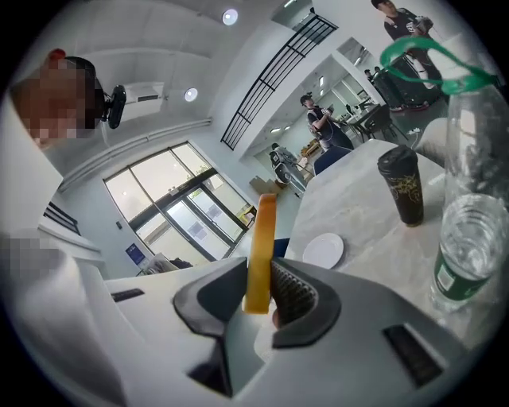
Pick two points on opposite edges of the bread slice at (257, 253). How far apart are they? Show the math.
True size ≈ 2.2 cm
Edges: (249, 252), (273, 255)
Size in the image = √((273 − 249)² + (255 − 252)²) = 24 px
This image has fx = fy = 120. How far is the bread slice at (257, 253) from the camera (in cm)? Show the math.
Depth = focal length × true size / size in the image = 120 × 2.2 / 24 = 11.0 cm
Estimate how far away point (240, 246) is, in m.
3.621
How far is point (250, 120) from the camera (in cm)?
419.6
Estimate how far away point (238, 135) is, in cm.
482.2
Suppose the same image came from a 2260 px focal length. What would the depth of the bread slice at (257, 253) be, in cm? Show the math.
Depth = focal length × true size / size in the image = 2260 × 2.2 / 24 = 207.2 cm
